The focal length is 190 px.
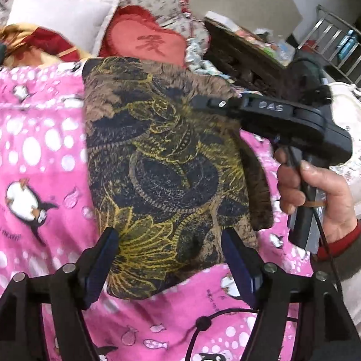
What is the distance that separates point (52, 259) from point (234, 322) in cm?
20.3

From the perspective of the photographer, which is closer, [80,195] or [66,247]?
[66,247]

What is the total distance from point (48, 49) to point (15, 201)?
1.539 ft

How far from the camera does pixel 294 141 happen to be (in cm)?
14.7

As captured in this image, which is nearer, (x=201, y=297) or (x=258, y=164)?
(x=201, y=297)

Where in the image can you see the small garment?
(168, 171)

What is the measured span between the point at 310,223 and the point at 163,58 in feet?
2.231

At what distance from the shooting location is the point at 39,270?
107 mm

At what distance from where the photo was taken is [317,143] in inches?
5.11

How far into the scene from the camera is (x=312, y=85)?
130 mm

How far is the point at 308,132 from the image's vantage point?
126mm

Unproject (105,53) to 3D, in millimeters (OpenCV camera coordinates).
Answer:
(-266, -464, 520)

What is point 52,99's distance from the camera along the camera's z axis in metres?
0.231

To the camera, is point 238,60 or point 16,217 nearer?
point 16,217

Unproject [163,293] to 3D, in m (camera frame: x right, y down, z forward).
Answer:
(-0.015, 0.109, 0.155)

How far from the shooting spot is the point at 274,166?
0.526 metres

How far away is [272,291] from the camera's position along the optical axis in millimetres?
59

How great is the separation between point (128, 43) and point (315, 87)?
65.0cm
